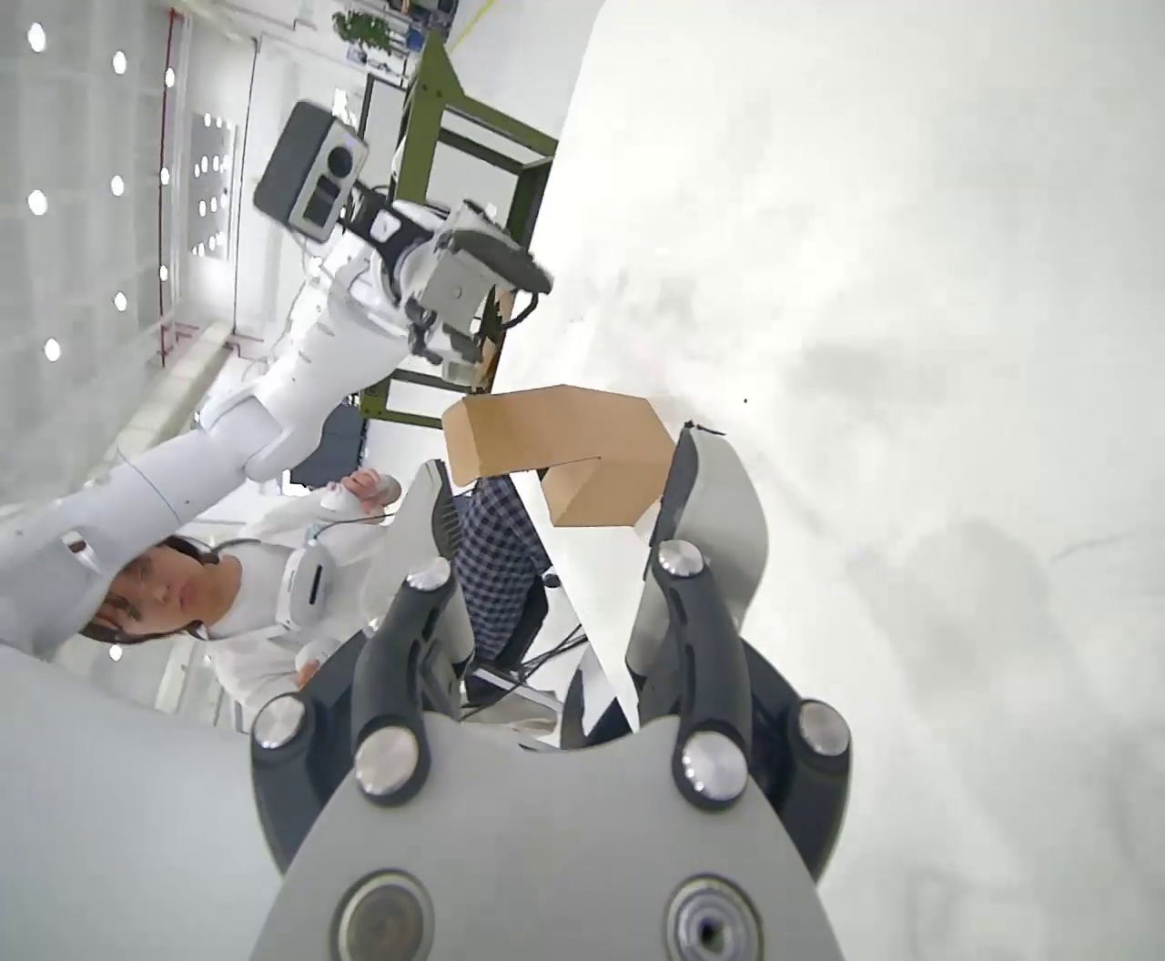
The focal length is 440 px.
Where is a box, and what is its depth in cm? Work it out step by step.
Pixel: (604, 449)
Endpoints: (558, 386), (558, 525)
Size in the image = 525 - 386 = 139 px
Physical size ~ 10.7 cm
Distance = focal length * physical size / size in the image = 440 * 10.7 / 139 = 33.9 cm
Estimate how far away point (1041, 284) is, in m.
0.158
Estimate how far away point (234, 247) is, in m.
4.848
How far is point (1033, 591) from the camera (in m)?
0.152
